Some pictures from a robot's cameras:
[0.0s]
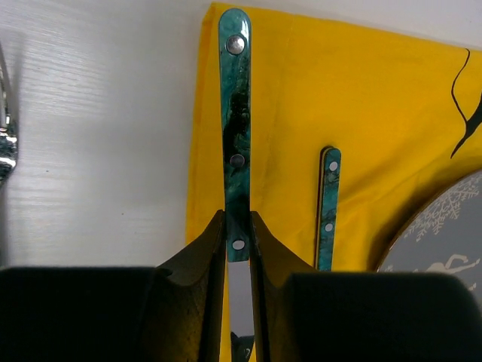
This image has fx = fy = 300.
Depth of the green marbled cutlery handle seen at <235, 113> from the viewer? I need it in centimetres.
It's roughly 11.7 cm from the lens.
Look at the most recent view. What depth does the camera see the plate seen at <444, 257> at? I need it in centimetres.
Approximately 28.5 cm.
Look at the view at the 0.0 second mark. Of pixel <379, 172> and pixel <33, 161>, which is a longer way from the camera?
That would be pixel <379, 172>.
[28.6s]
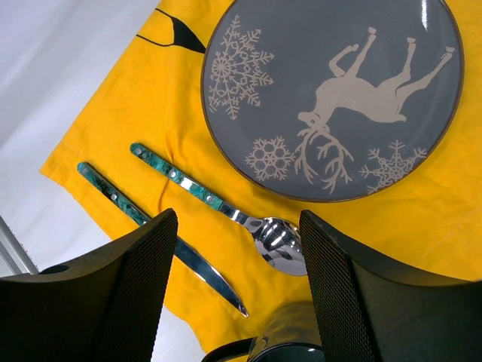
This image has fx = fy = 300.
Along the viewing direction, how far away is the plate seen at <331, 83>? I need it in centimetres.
Looks like 25.9 cm.
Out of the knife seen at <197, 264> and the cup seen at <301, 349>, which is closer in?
That would be the cup.
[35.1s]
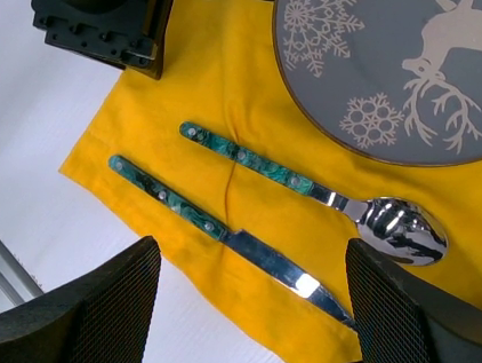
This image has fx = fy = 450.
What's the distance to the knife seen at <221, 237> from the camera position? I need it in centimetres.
Approximately 33.7 cm.
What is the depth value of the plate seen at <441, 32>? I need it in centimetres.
About 30.5 cm from the camera.
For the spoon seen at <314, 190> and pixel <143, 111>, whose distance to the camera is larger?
It's pixel <143, 111>.
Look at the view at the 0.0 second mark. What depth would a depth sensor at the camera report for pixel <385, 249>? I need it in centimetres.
Looks like 24.3 cm.
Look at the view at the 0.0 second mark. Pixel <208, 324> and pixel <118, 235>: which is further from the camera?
Pixel <118, 235> is more distant.
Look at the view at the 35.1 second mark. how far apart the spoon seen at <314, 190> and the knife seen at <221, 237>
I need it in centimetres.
My estimate is 7.8 cm.
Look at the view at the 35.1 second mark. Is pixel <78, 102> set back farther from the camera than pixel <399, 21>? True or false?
True
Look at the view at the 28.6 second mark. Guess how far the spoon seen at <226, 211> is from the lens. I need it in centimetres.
I'd estimate 27.5 cm.
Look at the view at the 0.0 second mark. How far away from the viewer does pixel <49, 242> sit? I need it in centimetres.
Pixel <49, 242> sits about 15.5 cm away.
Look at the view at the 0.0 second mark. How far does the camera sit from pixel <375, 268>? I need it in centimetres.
24.4 cm, roughly.
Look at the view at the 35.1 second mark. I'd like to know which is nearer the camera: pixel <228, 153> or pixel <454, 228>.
That's pixel <454, 228>.
